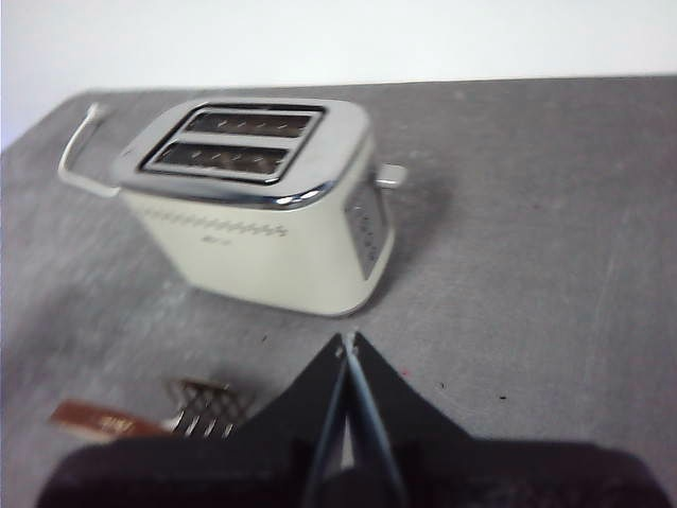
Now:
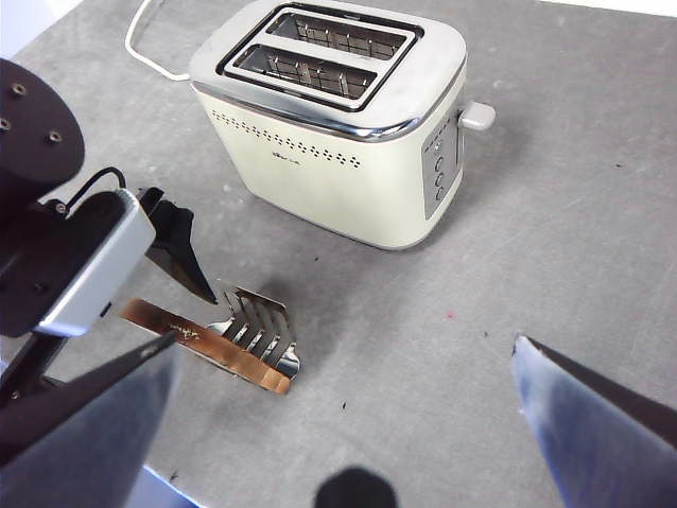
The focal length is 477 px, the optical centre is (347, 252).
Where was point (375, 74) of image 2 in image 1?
[287, 150]
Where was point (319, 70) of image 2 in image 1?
[239, 157]
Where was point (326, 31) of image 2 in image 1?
[242, 123]
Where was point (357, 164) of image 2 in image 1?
[283, 233]
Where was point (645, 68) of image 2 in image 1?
[541, 122]
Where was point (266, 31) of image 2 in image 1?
[184, 130]
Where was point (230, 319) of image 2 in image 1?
[179, 414]
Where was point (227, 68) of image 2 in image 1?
[148, 165]
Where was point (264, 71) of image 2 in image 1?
[186, 164]
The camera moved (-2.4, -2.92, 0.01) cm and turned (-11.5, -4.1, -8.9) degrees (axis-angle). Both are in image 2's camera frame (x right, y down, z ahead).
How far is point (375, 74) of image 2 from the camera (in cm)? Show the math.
In image 1: (287, 150)
Lens distortion: small
With the camera's turn undone = (287, 150) rotated by (11.5, 4.1, 8.9) degrees = (344, 39)
Parallax in y = 39 - 74 = -35 px
Pixels from centre = 39 - 252 = -213 px
Depth = (focal length * move down - pixels from centre * move ahead) / parallax = (477 * (-2.92) - (-213) * 0.01) / (-35) = (-1392.84 - (-2.13)) / (-35) = -1390.71 / (-35) = 39.7 cm
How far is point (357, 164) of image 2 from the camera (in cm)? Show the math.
In image 1: (283, 233)
Lens distortion: small
With the camera's turn undone = (283, 233) rotated by (11.5, 4.1, 8.9) degrees = (327, 128)
Parallax in y = 128 - 164 = -36 px
Pixels from centre = 128 - 252 = -124 px
Depth = (focal length * move down - pixels from centre * move ahead) / parallax = (477 * (-2.92) - (-124) * 0.01) / (-36) = (-1392.84 - (-1.24)) / (-36) = -1391.6 / (-36) = 38.7 cm
